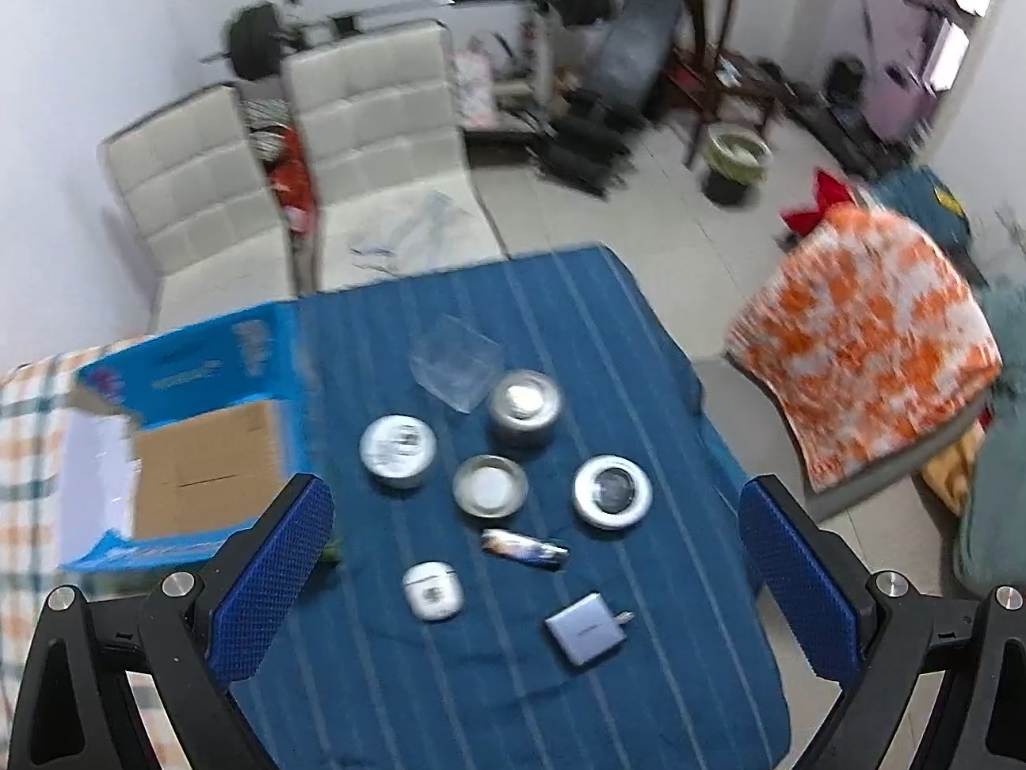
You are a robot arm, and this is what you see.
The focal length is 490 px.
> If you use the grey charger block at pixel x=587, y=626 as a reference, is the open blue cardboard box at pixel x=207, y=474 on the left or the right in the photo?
left
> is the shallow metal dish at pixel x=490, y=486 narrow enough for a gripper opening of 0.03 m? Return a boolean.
false
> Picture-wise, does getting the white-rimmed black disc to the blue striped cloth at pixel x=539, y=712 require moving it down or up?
down
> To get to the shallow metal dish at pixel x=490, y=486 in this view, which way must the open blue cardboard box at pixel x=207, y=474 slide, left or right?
right
